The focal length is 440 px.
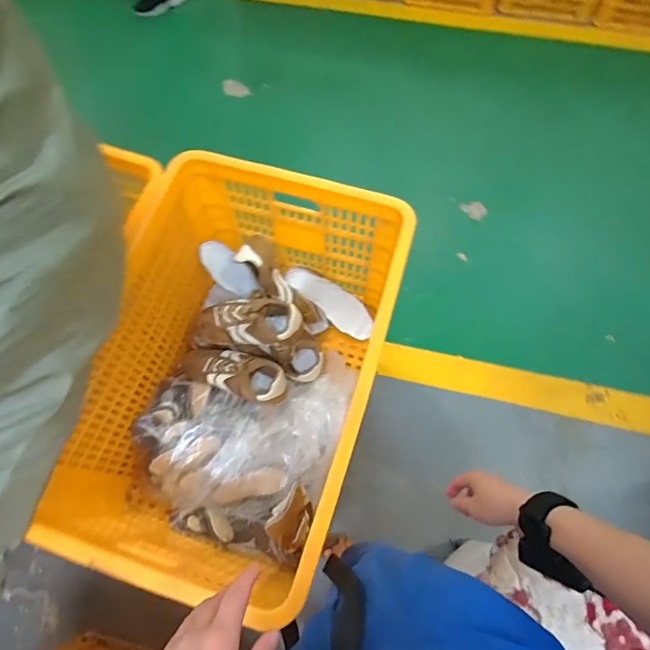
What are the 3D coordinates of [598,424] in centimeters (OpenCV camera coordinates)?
(78.8, 28.7, 125.9)

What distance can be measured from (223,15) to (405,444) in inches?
77.90

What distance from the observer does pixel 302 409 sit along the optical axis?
2.887 feet

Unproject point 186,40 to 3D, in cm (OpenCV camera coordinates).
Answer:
(-60.1, -123.8, 190.3)

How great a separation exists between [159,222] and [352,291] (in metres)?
0.430

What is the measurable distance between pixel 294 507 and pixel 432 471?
2.323 ft

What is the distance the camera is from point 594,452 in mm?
1251

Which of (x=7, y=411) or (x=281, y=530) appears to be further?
(x=281, y=530)

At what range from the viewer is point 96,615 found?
1.140 meters

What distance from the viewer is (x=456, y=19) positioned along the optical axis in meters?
2.119

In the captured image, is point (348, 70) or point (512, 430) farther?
point (348, 70)

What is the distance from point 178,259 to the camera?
820mm

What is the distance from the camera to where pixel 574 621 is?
1.845 ft

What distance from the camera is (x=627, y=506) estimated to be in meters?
1.206

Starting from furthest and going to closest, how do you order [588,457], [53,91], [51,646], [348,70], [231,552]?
[348,70] → [588,457] → [51,646] → [231,552] → [53,91]

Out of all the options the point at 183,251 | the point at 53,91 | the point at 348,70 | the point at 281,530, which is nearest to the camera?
the point at 53,91

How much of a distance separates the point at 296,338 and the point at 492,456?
2.434 ft

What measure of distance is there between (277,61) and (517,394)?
186.5 cm

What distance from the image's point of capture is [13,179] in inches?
16.51

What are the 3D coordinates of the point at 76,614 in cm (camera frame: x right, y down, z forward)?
(-63.7, 74.0, 111.9)

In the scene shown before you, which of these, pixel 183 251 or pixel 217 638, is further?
pixel 183 251

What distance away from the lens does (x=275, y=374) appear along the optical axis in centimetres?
87.5

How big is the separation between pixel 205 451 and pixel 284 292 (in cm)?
34.1
